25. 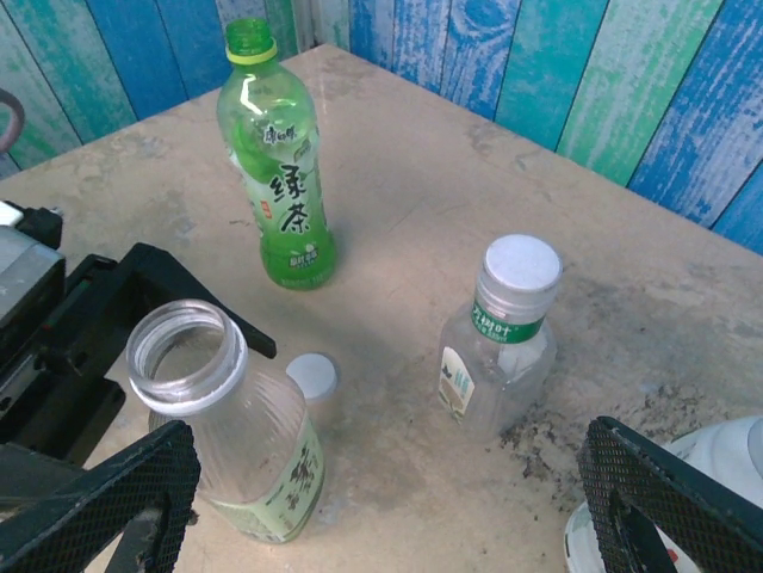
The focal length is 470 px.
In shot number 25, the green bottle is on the left.
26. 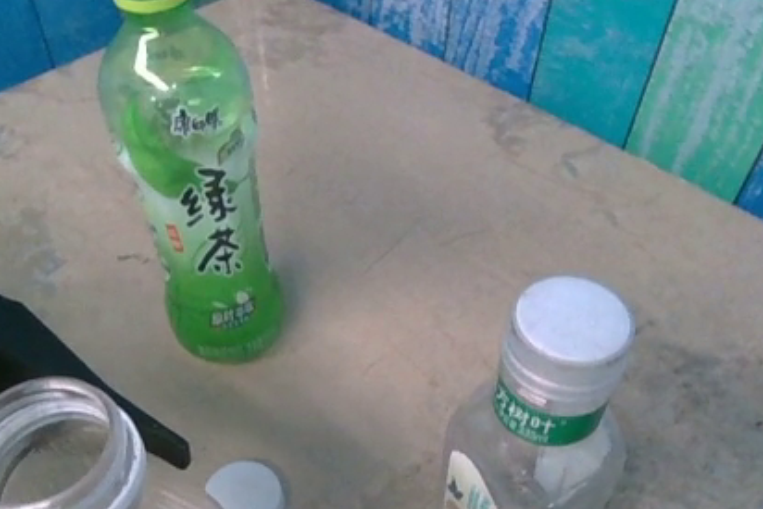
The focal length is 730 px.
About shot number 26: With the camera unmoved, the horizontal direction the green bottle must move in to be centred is right.
